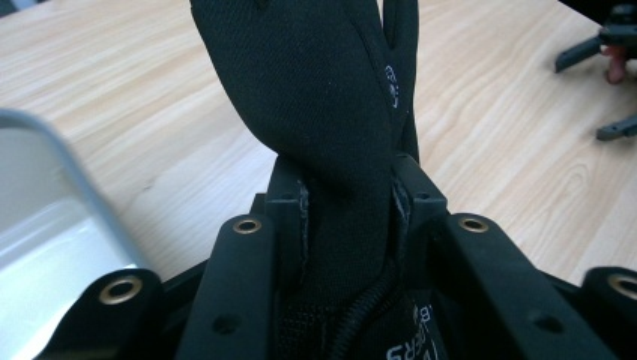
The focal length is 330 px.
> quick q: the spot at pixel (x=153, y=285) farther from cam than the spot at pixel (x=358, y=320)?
No.
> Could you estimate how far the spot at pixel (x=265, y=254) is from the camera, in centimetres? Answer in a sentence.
Its depth is about 6.6 centimetres.
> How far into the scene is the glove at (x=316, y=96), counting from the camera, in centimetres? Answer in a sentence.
The camera is 8.7 centimetres from the glove at (x=316, y=96).
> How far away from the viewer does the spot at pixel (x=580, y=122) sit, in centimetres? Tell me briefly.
Estimated at 32.9 centimetres.
